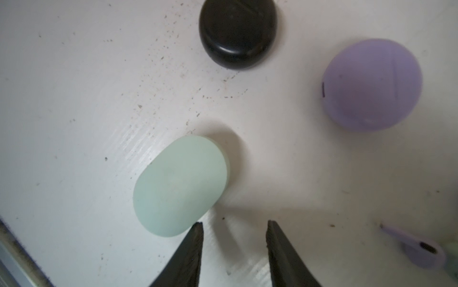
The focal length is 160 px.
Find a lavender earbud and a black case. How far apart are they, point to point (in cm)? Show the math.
Lavender earbud: at (421, 248), depth ≈ 8.8 cm
Black case: at (238, 32), depth ≈ 9.4 cm
Difference across the image ≈ 15.2 cm
Depth difference = 9.4 − 8.8 = 0.6 cm
Total distance = √(difference across the image² + depth difference²) = √(15.2² + 0.6²) = 15.2 cm
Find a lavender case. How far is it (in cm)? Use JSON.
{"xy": [371, 84], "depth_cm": 8.6}
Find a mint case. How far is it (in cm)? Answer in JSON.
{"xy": [180, 186], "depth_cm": 8.5}
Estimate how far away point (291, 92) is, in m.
0.108
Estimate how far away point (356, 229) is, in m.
0.102
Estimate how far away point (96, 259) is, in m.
0.116
